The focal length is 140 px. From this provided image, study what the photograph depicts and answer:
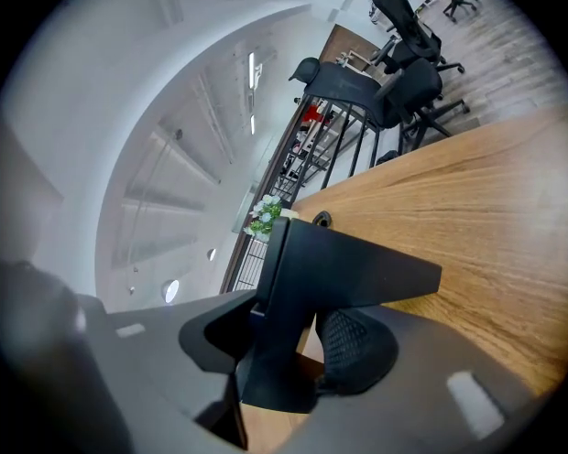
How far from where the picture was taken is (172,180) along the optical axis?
315.8 cm

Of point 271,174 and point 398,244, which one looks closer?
point 398,244

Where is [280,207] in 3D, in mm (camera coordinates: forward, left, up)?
(539, 13, 77)

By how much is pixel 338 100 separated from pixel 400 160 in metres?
0.900

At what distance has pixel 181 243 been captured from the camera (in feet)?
15.824

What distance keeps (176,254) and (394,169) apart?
6.244 meters

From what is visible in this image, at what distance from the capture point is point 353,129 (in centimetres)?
156.4

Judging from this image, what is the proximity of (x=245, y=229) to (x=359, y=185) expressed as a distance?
42.8cm

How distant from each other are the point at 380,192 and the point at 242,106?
5922 millimetres

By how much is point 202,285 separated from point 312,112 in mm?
7552

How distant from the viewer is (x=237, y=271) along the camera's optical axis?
860 millimetres

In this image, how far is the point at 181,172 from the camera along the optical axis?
11.117 feet

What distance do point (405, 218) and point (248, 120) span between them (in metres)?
6.396

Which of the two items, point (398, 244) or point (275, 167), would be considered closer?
point (398, 244)

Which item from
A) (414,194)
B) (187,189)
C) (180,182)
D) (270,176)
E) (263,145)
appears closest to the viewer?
(414,194)

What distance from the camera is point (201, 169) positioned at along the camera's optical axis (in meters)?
4.013

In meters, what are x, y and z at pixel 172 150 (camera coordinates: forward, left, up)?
(2.593, 2.706, 1.839)

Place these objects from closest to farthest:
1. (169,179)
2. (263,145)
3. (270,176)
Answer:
1. (270,176)
2. (169,179)
3. (263,145)

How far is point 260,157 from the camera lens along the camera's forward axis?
5761mm

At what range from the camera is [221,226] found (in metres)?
5.925

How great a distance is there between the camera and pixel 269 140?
5.564 metres

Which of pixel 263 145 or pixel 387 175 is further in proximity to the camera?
pixel 263 145

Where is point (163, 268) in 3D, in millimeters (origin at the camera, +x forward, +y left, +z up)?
(3933, 4255, -1477)
